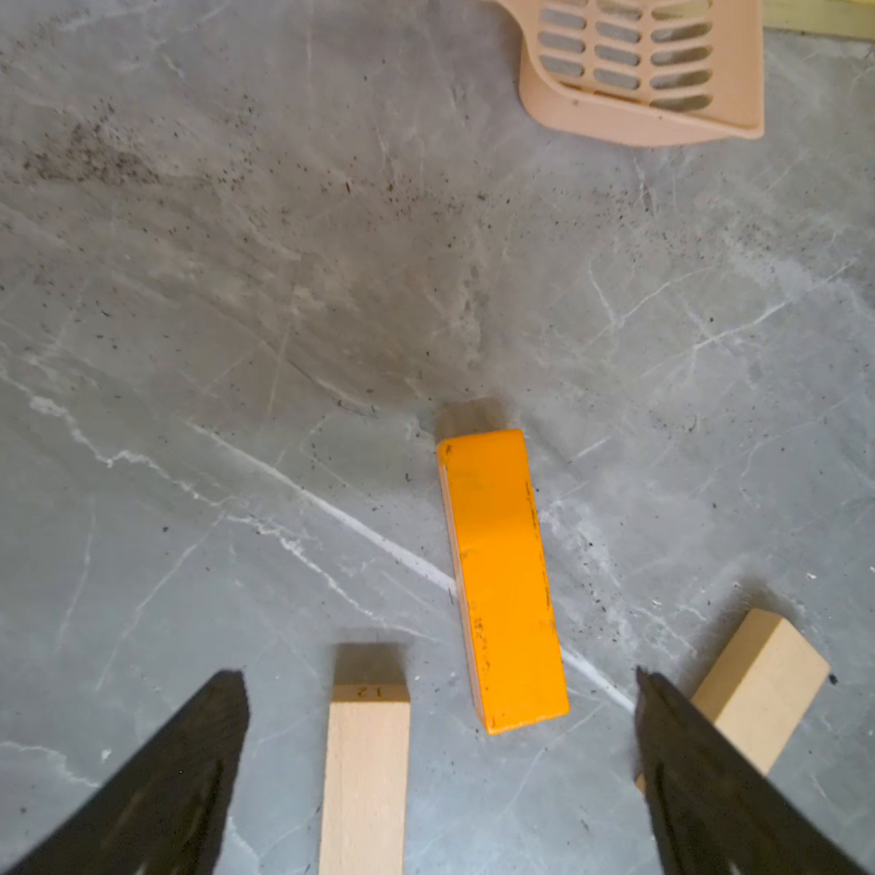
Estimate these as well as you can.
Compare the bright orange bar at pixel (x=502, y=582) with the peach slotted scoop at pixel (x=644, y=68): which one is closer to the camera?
The bright orange bar.
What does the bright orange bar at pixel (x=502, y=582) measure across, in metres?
0.030 metres.
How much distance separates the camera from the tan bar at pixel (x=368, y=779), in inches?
5.7 inches.
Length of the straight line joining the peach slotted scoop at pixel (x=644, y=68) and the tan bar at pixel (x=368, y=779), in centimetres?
26.0 centimetres.
